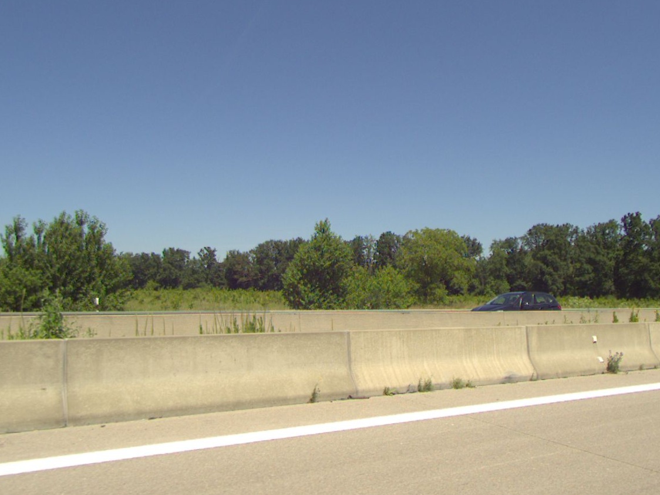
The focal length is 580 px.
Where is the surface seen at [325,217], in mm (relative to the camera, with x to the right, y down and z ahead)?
(-316, -1725, 34882)

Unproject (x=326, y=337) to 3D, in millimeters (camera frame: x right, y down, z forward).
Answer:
(-56, 1134, 7516)

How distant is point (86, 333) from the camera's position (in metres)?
6.90

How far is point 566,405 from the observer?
705cm

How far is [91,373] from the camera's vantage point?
591 centimetres

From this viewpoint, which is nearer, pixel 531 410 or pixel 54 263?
pixel 531 410

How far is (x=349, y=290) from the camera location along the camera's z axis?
1442 inches

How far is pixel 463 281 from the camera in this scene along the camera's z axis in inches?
3073

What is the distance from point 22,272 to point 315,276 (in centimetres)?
1597

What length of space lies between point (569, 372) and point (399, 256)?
6850cm

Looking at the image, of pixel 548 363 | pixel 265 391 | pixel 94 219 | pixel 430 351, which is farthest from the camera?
pixel 94 219

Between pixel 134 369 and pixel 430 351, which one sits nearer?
pixel 134 369

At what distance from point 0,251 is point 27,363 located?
85.4 ft

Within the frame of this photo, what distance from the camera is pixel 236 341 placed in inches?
268

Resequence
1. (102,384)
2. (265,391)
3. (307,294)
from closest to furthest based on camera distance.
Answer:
1. (102,384)
2. (265,391)
3. (307,294)

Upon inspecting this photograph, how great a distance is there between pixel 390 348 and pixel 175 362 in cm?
307

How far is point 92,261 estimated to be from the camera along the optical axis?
2915 centimetres

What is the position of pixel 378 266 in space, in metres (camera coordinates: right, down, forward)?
(3.22, 1.28, 38.68)

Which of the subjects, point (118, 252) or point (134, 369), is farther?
point (118, 252)

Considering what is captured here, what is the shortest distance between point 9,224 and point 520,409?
2745 centimetres

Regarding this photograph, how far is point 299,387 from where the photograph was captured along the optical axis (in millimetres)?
7004

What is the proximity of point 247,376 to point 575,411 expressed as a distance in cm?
384

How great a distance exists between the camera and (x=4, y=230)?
27419mm
